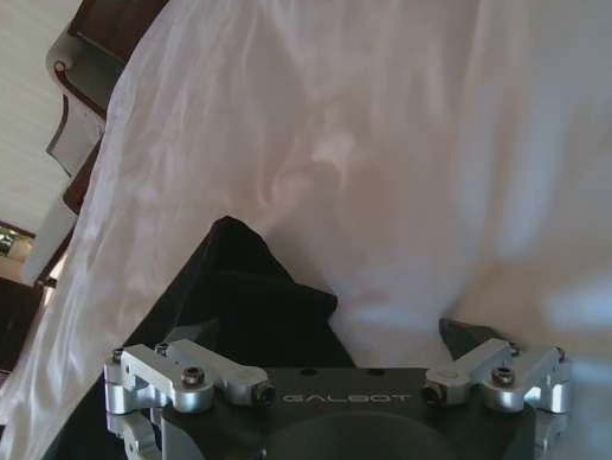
- farther of the spot at pixel x=528, y=262 and the spot at pixel x=140, y=269: The spot at pixel x=140, y=269
- closer to viewer the spot at pixel x=121, y=134 vs the spot at pixel x=242, y=103: The spot at pixel x=242, y=103
- viewer distance to the spot at pixel x=339, y=238: 26.3cm
